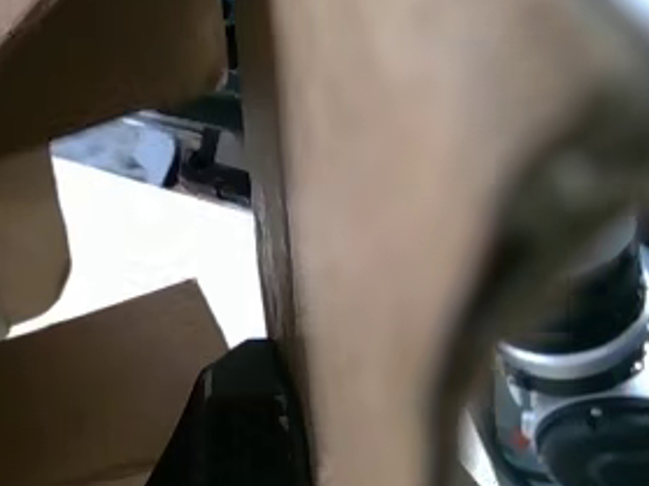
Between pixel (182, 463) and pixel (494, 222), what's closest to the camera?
pixel (494, 222)
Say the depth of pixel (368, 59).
0.061 meters
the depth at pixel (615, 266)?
0.339 meters
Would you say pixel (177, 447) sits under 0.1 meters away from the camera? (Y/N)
Y
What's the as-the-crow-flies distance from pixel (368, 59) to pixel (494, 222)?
0.018 meters
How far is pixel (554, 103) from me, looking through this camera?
0.045 meters
